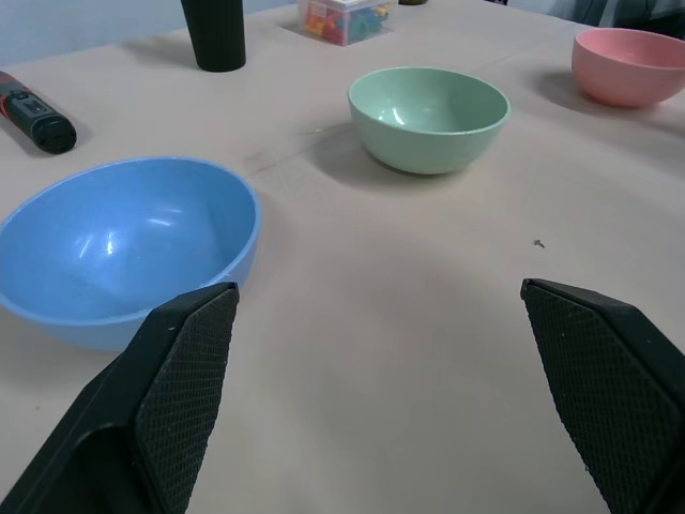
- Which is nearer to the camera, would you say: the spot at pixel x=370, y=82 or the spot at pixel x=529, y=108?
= spot at pixel x=370, y=82
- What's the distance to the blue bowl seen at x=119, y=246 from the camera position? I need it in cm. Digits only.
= 26.8
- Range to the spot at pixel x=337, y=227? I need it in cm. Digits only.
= 31.1
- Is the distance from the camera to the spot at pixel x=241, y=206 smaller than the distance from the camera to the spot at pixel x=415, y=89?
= yes
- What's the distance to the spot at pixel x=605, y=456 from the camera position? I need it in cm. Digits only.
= 7.1
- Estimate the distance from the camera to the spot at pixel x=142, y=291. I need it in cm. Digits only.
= 25.7
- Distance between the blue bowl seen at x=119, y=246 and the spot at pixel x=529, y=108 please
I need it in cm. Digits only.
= 42.9
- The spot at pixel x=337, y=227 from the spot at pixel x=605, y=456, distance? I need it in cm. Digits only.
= 25.2
